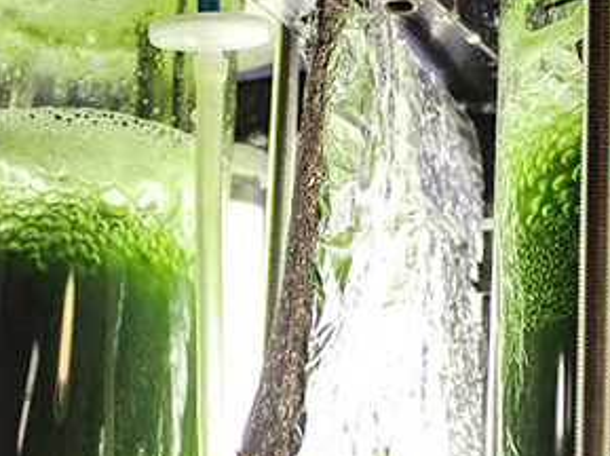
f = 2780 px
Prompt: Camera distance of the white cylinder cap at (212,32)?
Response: Its depth is about 41.6 in.

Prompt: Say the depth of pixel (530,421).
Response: Depth: 39.1 in.

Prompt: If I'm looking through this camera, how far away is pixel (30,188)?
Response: 44.2 in.

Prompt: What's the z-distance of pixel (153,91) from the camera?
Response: Maybe 45.0 in.

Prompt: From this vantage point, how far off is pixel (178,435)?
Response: It's roughly 44.4 in from the lens.

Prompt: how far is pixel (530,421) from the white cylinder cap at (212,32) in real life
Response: I get 7.7 in.

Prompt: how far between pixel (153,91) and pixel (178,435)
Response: Best guess: 5.6 in.

